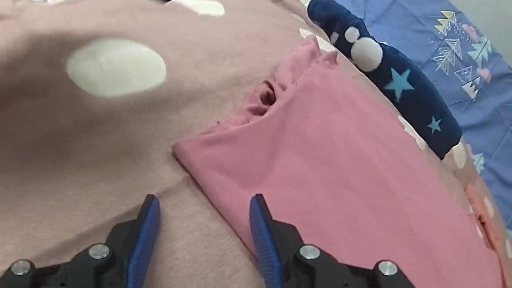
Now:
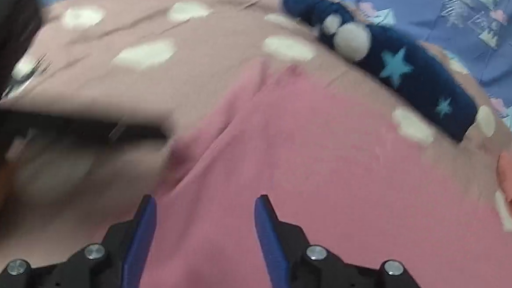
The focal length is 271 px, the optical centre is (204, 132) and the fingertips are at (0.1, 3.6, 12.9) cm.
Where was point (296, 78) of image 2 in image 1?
[335, 64]
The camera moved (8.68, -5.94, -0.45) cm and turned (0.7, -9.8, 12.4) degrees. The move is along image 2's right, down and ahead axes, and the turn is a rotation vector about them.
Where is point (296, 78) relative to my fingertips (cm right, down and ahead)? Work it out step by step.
In image 1: (335, 64)
Lens distortion: too large to triangulate
Depth by eye ≈ 27.7 cm
Right of the camera ≈ 10.0 cm
Down from the camera ≈ -5.8 cm
Offset = (right, down, depth) - fingertips = (10.0, -5.8, 27.7) - (0.1, 3.6, 12.9) = (9.9, -9.4, 14.8) cm
If I closed now, would that point be between the fingertips? no
